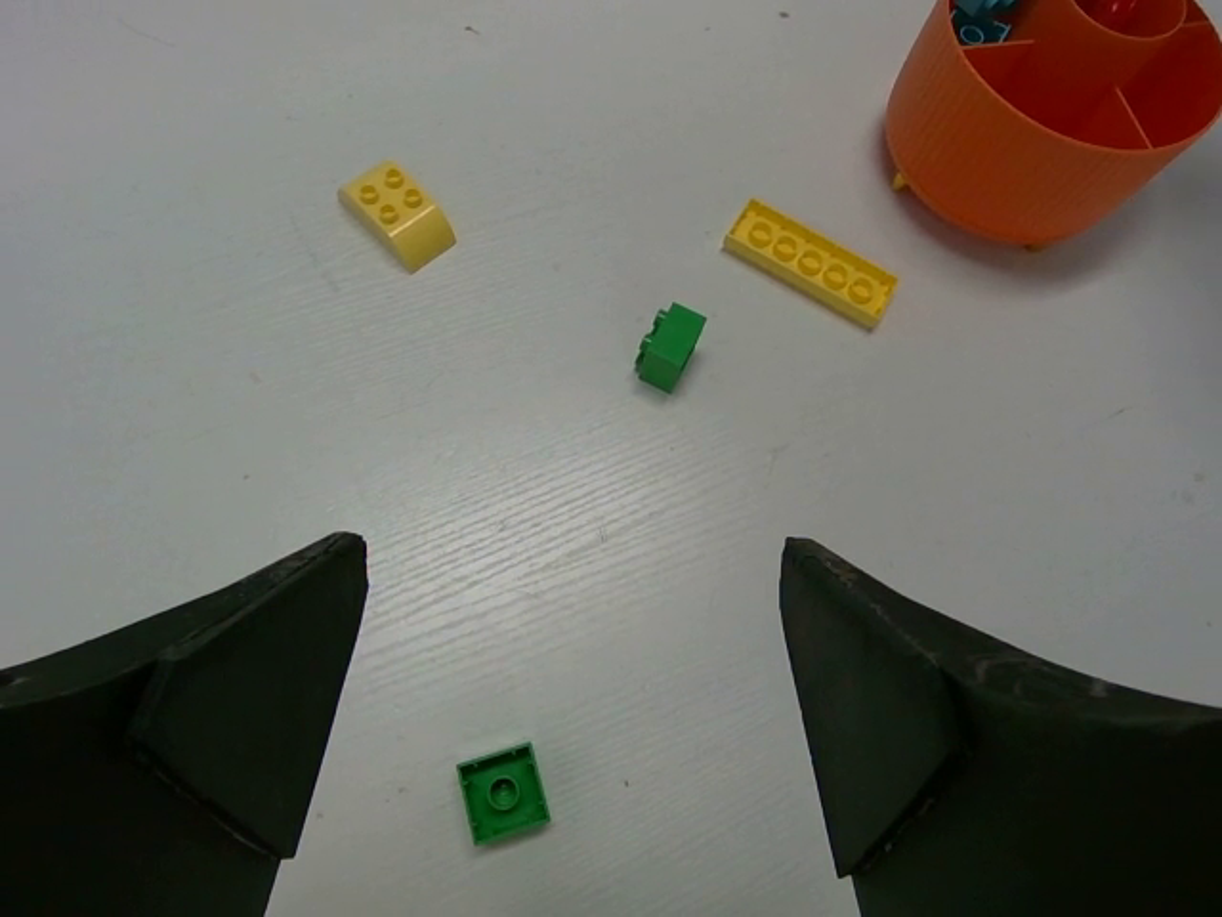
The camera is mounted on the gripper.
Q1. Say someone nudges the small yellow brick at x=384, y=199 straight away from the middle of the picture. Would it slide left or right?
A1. left

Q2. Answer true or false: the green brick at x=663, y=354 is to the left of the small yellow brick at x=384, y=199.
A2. false

